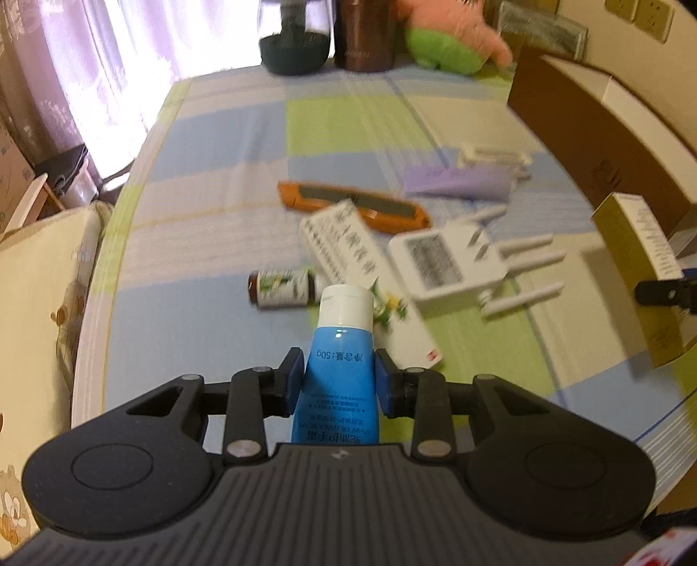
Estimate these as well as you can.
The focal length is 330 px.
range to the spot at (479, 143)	14.4 inches
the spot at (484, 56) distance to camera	17.4 inches
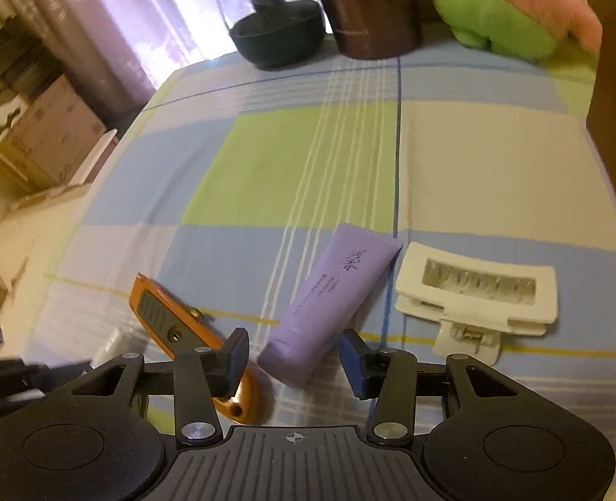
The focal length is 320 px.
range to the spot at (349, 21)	11.8 inches
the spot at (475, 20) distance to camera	9.8 inches
